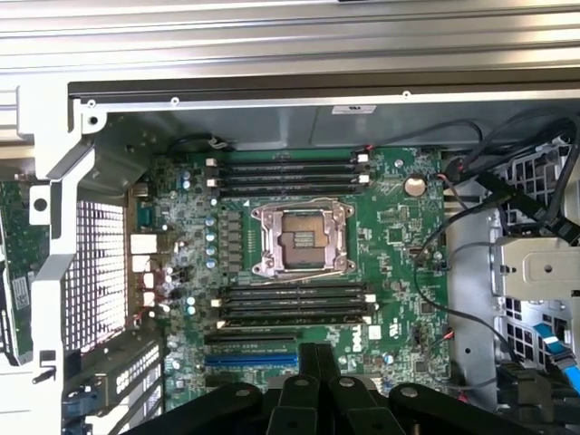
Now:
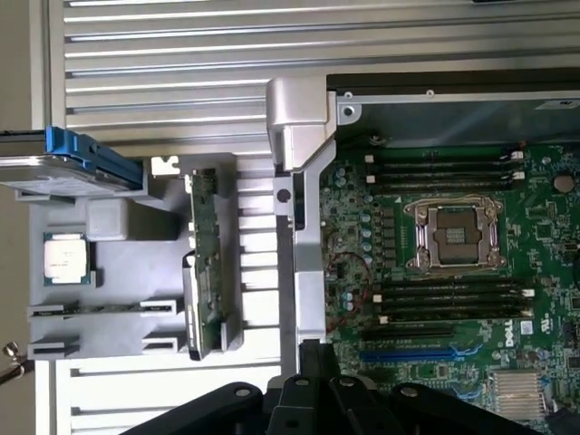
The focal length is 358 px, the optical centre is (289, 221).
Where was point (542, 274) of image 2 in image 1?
[392, 278]
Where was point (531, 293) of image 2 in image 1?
[372, 298]
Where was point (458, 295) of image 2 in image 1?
[305, 300]
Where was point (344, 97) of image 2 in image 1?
[87, 105]
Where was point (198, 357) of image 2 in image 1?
[16, 363]
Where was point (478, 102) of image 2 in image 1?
[232, 109]
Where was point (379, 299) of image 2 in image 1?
[217, 304]
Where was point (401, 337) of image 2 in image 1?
[246, 342]
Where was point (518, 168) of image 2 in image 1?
[366, 171]
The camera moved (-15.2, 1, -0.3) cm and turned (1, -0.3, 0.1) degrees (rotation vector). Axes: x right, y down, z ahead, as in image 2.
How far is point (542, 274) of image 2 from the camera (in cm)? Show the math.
Same point in image 1: (392, 278)
Lens distortion: small
With the camera's turn undone = (392, 278) rotated by (-1, 0.3, -0.1) degrees = (394, 284)
Shift in x = 394 - 542 = -148 px
Pixels from centre = 394 - 289 = 105 px
Depth = (focal length · move right - pixels from centre · move ahead) / shift = (358 · (-15.2) - 105 · (-0.3)) / (-148) = (-5441.6 - (-31.5)) / (-148) = -5410.1 / (-148) = 36.6 cm
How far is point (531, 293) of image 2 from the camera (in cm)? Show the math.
Same point in image 1: (372, 298)
Lens distortion: small
With the camera's turn undone = (372, 298) rotated by (-1, 0.3, -0.1) degrees = (374, 305)
Shift in x = 374 - 531 = -157 px
Pixels from centre = 374 - 289 = 85 px
Depth = (focal length · move right - pixels from centre · move ahead) / shift = (358 · (-15.2) - 85 · (-0.3)) / (-157) = (-5441.6 - (-25.5)) / (-157) = -5416.1 / (-157) = 34.5 cm
